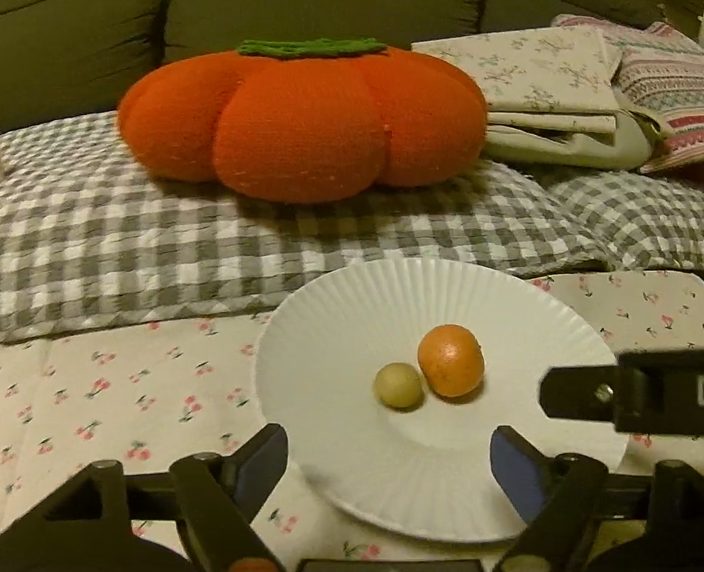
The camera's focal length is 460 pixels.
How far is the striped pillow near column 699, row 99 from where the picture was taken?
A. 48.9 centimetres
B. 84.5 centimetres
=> A. 48.9 centimetres
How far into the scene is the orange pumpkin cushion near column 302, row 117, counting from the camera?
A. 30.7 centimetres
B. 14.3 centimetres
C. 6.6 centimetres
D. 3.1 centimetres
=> A. 30.7 centimetres
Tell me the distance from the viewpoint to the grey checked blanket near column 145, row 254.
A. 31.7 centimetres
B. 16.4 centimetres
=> A. 31.7 centimetres
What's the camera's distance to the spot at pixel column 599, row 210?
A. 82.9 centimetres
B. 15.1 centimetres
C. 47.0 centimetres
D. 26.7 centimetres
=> C. 47.0 centimetres
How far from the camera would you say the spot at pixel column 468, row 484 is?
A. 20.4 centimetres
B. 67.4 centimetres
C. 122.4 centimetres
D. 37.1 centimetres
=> A. 20.4 centimetres
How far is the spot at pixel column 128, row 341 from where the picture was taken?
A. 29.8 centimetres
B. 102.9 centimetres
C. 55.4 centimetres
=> A. 29.8 centimetres
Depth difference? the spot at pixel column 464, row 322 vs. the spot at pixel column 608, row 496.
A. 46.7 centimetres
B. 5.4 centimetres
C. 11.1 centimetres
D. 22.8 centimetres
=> D. 22.8 centimetres
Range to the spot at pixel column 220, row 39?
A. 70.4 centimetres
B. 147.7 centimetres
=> A. 70.4 centimetres
